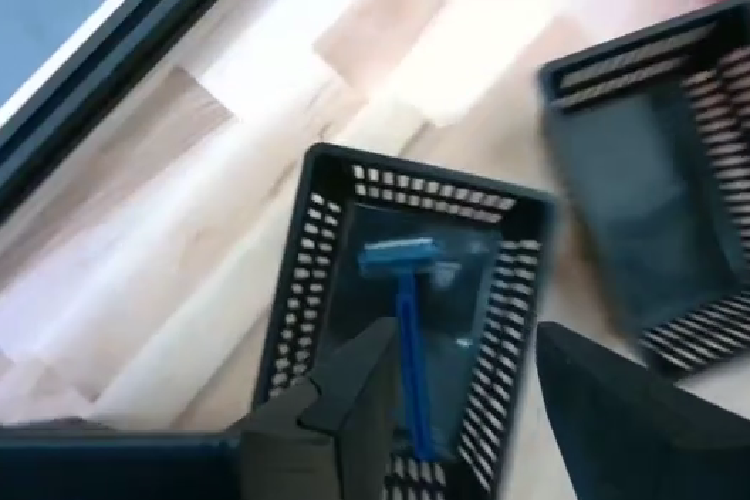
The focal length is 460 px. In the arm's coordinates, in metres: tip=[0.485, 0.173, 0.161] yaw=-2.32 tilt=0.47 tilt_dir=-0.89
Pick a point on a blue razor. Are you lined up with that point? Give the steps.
Blue razor: at (411, 333)
Where the gripper would land: (428, 324)
Gap right in the image ≈ -0.009 m
Gap up in the image ≈ -0.005 m
Image right, in the arm's axes = (cos(yaw), sin(yaw)) = (cos(-2.32), sin(-2.32)) = (-0.681, -0.732)
Image up, in the arm's axes = (-sin(yaw), cos(yaw)) = (0.732, -0.681)
Move = gap right × image right + gap up × image up = -0.009 × (-0.681, -0.732) + (-0.005) × (0.732, -0.681) = (0.002, 0.010) m
Goal = tip + move = (0.485, 0.173) + (0.002, 0.010) = (0.487, 0.183) m
Length of the move = √(0.002² + 0.010²) = 0.010 m
Lined up (within 0.02 m)? 0.010 < 0.02, so yes
